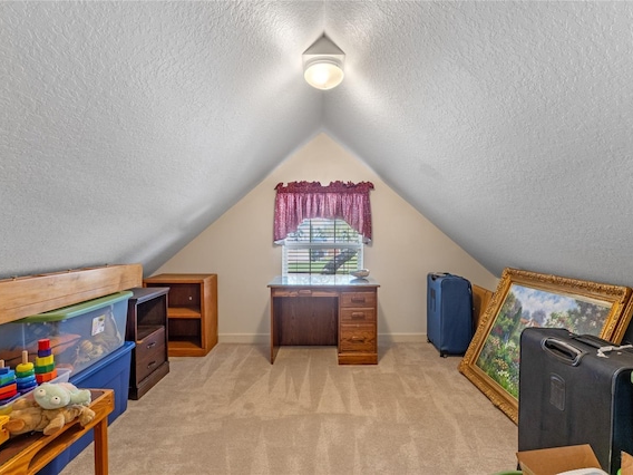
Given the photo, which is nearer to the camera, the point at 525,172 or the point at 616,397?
the point at 616,397

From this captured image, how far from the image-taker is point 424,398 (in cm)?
249

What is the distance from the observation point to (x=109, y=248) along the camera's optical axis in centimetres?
247

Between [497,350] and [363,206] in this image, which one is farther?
[363,206]

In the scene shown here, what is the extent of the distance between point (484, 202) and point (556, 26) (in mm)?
1466

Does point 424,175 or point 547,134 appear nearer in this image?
point 547,134

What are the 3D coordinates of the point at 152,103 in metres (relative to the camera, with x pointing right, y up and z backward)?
(-0.68, 0.56, -1.42)

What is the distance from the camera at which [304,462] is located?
181 cm

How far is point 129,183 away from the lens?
1858 millimetres

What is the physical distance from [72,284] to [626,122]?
2.82 m

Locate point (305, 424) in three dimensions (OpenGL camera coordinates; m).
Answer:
(-0.07, -1.21, -2.17)

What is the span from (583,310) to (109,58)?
2838 mm

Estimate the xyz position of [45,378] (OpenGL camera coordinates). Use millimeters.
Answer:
(-1321, -688, -1678)

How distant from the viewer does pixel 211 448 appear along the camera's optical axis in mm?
1945

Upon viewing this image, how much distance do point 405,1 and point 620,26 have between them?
28.2 inches

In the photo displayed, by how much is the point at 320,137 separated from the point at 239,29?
2.55 meters

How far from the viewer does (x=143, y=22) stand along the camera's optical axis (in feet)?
3.52

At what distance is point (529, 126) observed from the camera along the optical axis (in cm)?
137

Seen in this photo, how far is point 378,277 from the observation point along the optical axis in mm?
3940

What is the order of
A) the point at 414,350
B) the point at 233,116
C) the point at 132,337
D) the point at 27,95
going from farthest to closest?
1. the point at 414,350
2. the point at 132,337
3. the point at 233,116
4. the point at 27,95

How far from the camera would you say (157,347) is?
9.69 ft

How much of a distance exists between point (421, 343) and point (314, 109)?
2784mm

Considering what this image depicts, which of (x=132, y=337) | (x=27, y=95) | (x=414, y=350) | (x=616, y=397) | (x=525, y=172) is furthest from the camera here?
(x=414, y=350)
